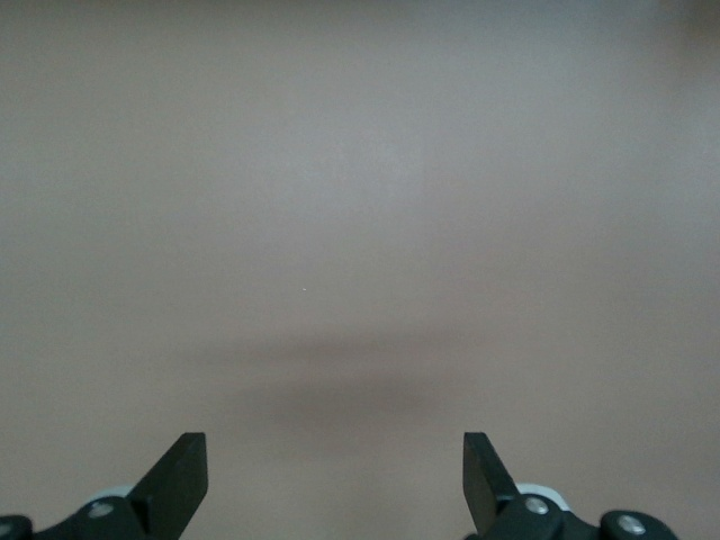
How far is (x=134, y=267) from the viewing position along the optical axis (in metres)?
0.599

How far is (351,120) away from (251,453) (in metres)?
0.494

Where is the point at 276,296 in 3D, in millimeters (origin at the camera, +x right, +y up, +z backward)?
(-122, -30, -612)

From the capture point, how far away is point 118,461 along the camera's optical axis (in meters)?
0.622

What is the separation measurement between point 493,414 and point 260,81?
0.576 m

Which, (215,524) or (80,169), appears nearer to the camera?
(80,169)

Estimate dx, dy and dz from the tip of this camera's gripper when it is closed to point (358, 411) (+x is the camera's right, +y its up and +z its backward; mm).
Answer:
(3, -136, -469)

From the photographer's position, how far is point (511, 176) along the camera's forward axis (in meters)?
0.612

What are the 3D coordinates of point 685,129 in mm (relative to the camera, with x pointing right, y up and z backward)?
(461, 208, -619)

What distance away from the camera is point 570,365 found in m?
0.643

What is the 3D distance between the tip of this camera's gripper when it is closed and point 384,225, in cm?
46.6

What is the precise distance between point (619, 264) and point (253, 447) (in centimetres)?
59.5

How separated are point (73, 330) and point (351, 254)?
401 mm

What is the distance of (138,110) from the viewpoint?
22.80 inches

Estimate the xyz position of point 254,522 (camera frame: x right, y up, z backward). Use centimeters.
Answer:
(-16.1, -36.7, -64.0)

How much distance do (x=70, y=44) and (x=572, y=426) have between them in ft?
2.893

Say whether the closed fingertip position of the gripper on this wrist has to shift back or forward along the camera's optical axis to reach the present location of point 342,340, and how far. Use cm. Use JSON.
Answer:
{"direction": "forward", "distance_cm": 45.8}

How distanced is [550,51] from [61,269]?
29.10 inches

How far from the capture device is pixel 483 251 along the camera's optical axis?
62.1 cm

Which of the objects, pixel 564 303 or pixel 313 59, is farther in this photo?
pixel 564 303

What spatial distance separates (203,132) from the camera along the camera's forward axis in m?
0.586

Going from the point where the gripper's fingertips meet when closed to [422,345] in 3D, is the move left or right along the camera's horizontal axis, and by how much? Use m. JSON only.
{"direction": "right", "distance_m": 0.095}

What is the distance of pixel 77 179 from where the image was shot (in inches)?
22.97

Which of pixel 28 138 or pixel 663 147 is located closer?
pixel 28 138

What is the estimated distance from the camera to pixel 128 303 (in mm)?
603
